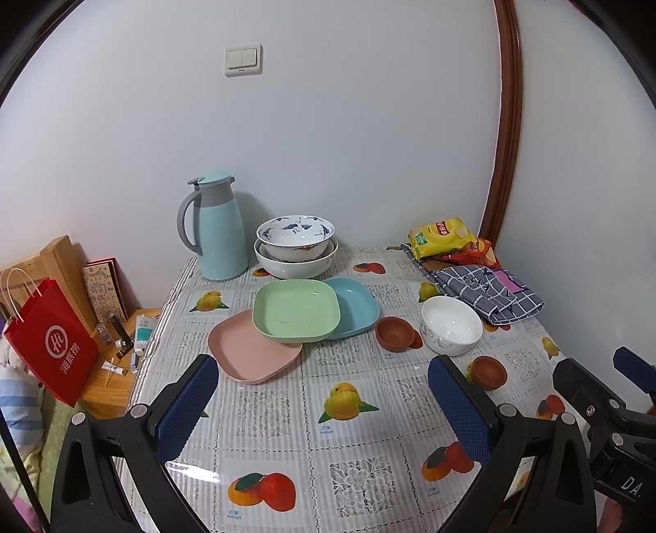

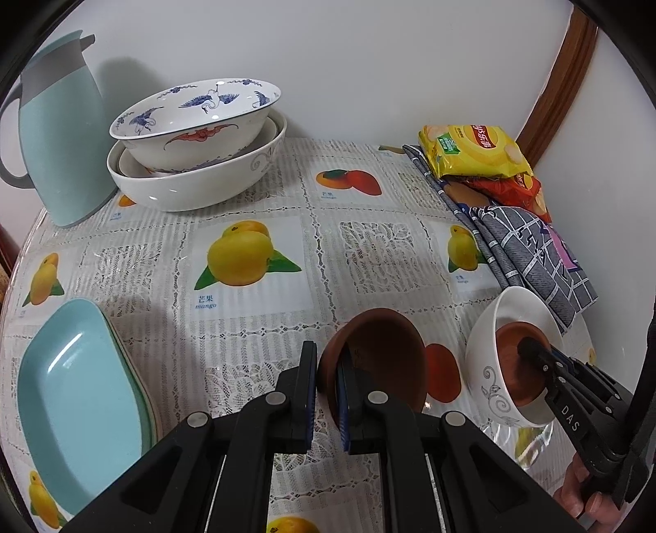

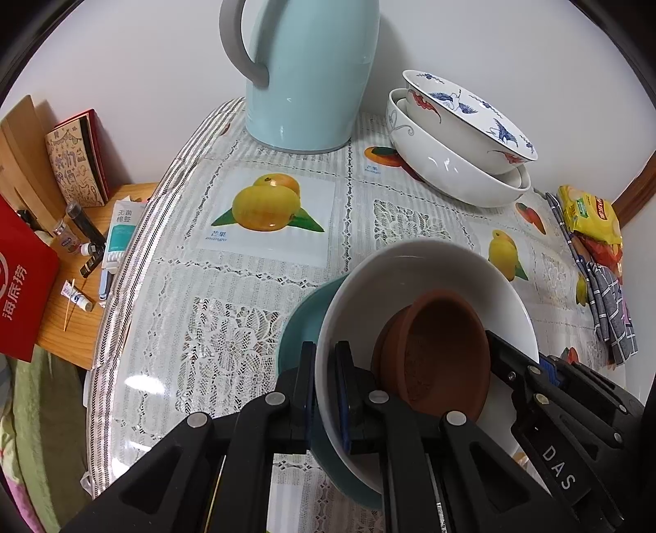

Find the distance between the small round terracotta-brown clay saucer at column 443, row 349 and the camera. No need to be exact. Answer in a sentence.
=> The distance from the camera to the small round terracotta-brown clay saucer at column 443, row 349 comes out to 122 mm.
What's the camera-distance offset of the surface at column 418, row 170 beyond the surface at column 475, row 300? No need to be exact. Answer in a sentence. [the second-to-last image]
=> From the viewpoint, the surface at column 418, row 170 is farther than the surface at column 475, row 300 by approximately 120 mm.
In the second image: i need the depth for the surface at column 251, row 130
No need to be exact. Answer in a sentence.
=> From the lens, the surface at column 251, row 130 is about 188 mm away.
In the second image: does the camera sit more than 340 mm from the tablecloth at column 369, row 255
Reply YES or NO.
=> NO
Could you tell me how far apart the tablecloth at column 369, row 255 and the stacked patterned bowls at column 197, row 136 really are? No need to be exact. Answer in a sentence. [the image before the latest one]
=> The distance of the tablecloth at column 369, row 255 from the stacked patterned bowls at column 197, row 136 is about 183 mm.
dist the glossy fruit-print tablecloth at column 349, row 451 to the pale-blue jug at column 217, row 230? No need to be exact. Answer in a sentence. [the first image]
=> The direct distance between the glossy fruit-print tablecloth at column 349, row 451 and the pale-blue jug at column 217, row 230 works out to 480 mm.
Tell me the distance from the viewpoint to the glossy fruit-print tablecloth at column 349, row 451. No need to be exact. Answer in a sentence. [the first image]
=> The z-distance from the camera to the glossy fruit-print tablecloth at column 349, row 451 is 275 mm.
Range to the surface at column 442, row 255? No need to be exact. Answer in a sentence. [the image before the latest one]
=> The surface at column 442, row 255 is at a depth of 257 mm.
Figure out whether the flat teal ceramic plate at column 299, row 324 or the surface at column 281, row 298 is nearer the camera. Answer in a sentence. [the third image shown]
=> Between the surface at column 281, row 298 and the flat teal ceramic plate at column 299, row 324, the one more in the foreground is the flat teal ceramic plate at column 299, row 324.
